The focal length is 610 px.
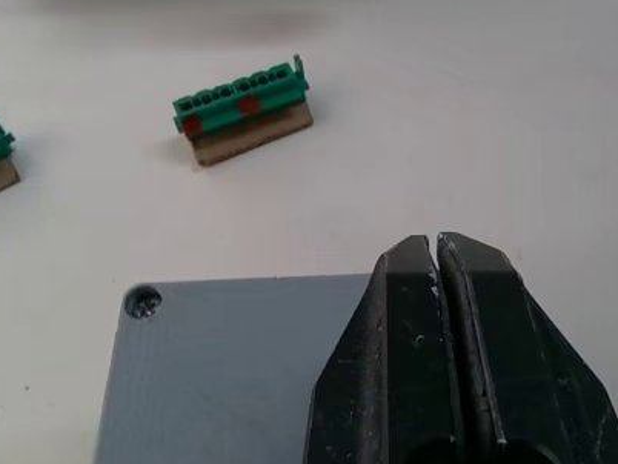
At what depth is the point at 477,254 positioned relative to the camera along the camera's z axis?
78mm

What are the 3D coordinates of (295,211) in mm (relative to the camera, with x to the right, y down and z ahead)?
(-4, -7, 211)

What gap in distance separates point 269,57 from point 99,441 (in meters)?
0.173

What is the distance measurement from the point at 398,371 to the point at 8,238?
0.193 m

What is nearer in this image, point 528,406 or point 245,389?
point 528,406

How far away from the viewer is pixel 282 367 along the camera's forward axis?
12.2cm

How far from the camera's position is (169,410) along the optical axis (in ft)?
0.397

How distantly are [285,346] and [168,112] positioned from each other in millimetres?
144

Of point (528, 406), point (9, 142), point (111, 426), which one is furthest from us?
point (9, 142)

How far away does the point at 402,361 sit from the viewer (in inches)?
2.49

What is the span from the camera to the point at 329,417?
2.43 inches

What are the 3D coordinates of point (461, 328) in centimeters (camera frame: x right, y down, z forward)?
(1.8, 1.1, 6.9)

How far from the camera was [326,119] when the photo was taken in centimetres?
23.0

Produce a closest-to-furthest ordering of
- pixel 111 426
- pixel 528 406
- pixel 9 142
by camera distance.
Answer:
pixel 528 406, pixel 111 426, pixel 9 142

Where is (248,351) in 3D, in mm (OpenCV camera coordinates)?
(-12, 24, 125)

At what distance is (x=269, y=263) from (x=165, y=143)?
6.7 cm

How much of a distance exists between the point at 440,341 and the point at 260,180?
16.0cm

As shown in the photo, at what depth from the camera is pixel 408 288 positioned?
0.072 metres

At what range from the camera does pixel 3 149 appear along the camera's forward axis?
228mm

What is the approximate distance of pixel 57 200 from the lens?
0.737ft

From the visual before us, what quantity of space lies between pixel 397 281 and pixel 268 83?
15.9 cm

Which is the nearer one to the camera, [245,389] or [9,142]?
[245,389]
